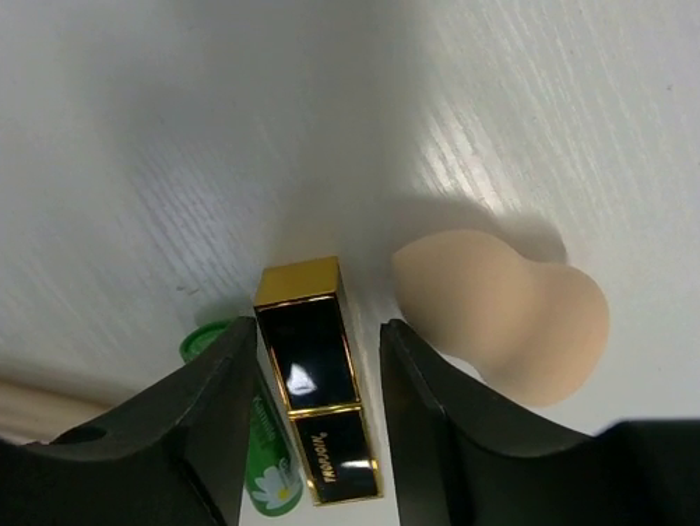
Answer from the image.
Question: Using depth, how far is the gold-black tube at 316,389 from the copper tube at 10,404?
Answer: 10.1 centimetres.

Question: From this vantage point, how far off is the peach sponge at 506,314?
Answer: 13.5 centimetres.

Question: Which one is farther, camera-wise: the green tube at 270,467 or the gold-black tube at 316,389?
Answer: The green tube.

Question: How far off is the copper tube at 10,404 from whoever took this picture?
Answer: 16.9 centimetres.

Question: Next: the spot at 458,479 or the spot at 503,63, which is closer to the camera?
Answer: The spot at 458,479.

